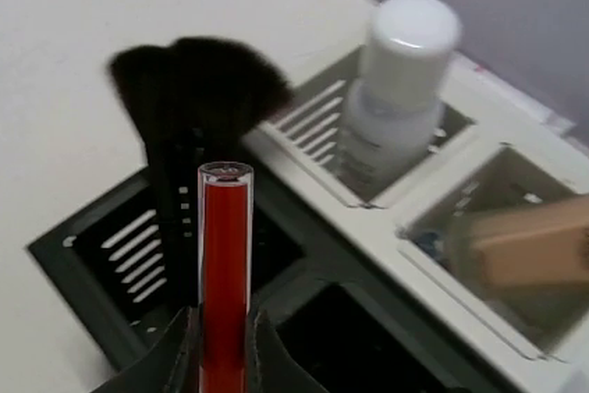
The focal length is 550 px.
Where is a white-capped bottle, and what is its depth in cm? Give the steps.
Position in the image: (391, 117)
Endpoints: (352, 83), (442, 113)
Size in pixels = √((442 − 352)² + (113 − 83)²) = 95 px
Actual size ≈ 4.2 cm
Distance from the camera = focal length × actual size ÷ size in pixels = 550 × 4.2 ÷ 95 = 24.3 cm
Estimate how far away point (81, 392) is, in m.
0.339
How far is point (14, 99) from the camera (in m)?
0.464
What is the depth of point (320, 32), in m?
0.482
